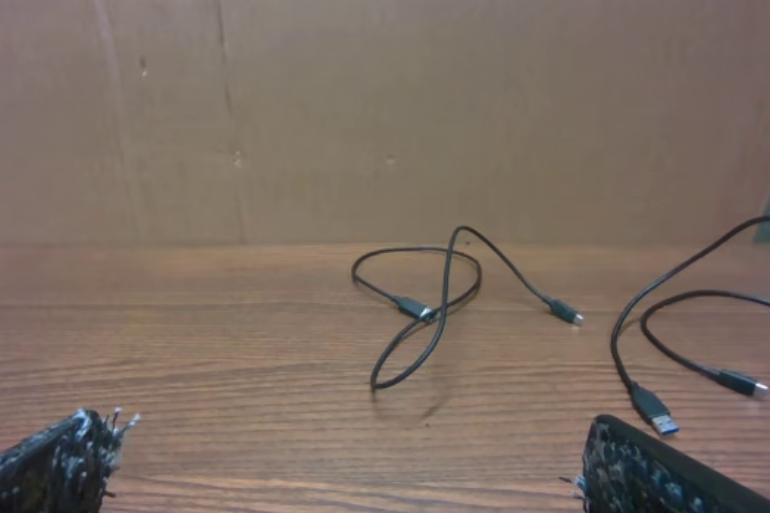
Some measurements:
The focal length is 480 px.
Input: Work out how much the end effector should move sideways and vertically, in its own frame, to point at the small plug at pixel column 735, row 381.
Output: It's 29.6 cm to the right and 16.6 cm down.
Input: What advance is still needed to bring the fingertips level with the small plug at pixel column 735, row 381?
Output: 22.7 cm in the pointing direction.
